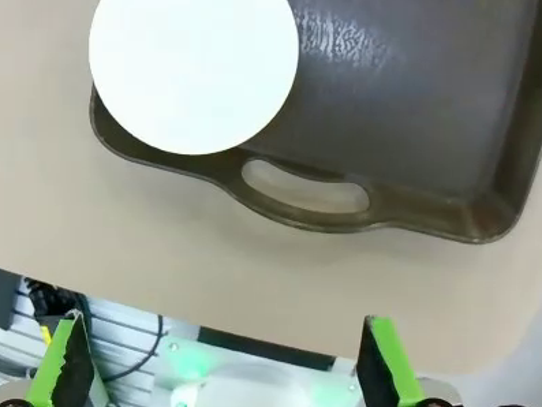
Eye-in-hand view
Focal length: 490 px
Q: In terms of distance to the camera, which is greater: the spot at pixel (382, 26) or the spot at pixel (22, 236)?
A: the spot at pixel (22, 236)
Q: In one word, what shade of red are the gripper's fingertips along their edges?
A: Green
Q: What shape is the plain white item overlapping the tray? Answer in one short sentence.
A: It is round.
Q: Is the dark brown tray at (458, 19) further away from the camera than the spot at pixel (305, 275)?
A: nope
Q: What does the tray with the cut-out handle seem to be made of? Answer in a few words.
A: Dark plastic, by the look
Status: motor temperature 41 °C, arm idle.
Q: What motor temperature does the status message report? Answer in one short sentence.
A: The motor temperature is 41 °C.
